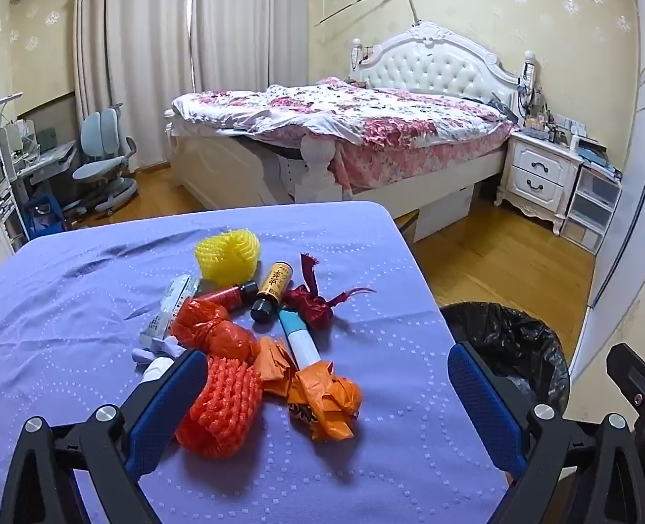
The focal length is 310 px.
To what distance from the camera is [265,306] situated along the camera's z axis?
0.900ft

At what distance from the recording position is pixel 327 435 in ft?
0.563

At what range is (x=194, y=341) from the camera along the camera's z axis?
22.8 centimetres

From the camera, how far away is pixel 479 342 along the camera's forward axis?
45.7 centimetres

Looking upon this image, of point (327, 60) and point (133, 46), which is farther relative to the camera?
point (327, 60)

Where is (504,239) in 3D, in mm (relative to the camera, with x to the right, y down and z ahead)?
(1045, -130, 1526)

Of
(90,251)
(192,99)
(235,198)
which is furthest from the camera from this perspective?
(192,99)

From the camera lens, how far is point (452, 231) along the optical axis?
5.206 feet

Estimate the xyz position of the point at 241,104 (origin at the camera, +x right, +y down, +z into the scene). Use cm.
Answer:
(-38.9, -75.8, 128.9)

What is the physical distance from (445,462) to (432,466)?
0.010 metres

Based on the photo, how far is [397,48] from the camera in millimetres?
2282

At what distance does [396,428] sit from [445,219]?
60.90 inches

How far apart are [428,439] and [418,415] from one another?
20 millimetres

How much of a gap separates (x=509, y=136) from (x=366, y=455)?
208.5cm

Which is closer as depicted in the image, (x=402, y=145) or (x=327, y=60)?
(x=402, y=145)

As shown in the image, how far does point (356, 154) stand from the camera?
852mm

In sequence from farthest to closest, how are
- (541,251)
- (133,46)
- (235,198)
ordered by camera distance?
(133,46) > (541,251) > (235,198)

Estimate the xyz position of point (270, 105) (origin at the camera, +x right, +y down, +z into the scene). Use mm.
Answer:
(-231, -694, 1210)

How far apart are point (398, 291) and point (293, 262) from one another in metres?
0.125

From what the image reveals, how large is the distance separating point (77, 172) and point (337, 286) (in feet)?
8.125

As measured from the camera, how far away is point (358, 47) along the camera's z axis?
2.617 m

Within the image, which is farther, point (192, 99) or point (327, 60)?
point (327, 60)

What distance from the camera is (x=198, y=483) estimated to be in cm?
15.3
